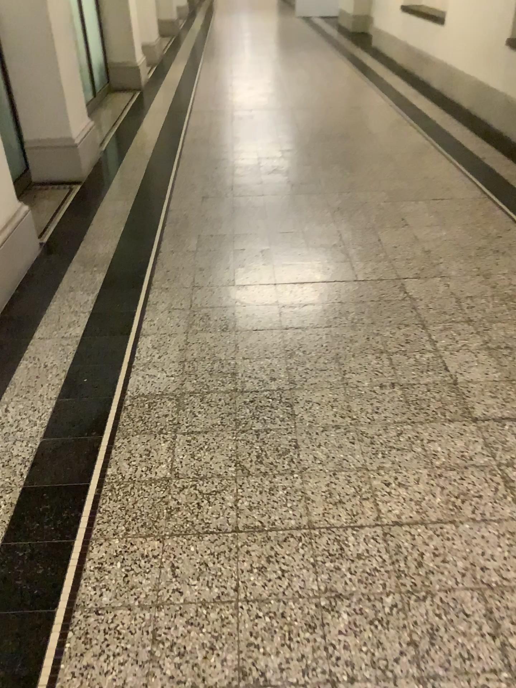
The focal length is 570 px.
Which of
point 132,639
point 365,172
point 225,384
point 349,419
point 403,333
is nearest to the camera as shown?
point 132,639

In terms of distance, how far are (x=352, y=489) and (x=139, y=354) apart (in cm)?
101

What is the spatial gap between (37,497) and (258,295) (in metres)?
1.32

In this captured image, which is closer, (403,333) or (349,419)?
(349,419)

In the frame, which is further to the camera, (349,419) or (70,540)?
(349,419)

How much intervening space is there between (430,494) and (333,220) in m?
2.00

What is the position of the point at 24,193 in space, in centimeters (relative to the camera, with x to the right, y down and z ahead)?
(-127, -78, 312)

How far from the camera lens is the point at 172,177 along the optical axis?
3951 millimetres

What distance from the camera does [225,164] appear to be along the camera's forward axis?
13.7ft

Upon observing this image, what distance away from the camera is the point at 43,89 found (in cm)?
372

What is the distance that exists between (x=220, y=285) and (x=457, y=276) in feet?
3.72

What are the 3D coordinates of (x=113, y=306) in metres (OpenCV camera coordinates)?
(-0.64, -0.13, 2.53)

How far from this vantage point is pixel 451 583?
142 centimetres

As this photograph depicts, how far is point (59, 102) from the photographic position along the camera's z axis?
3.78 metres

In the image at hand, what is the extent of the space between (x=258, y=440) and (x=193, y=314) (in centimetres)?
82

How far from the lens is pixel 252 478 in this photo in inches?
67.5

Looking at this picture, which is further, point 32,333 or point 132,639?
point 32,333

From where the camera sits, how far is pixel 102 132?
495cm

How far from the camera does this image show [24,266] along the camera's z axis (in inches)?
110

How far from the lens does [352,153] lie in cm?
436

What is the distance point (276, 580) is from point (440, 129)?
443cm

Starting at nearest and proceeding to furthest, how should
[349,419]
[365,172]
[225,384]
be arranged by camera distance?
1. [349,419]
2. [225,384]
3. [365,172]

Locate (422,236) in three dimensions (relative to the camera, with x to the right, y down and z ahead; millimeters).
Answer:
(901, -546, 3105)
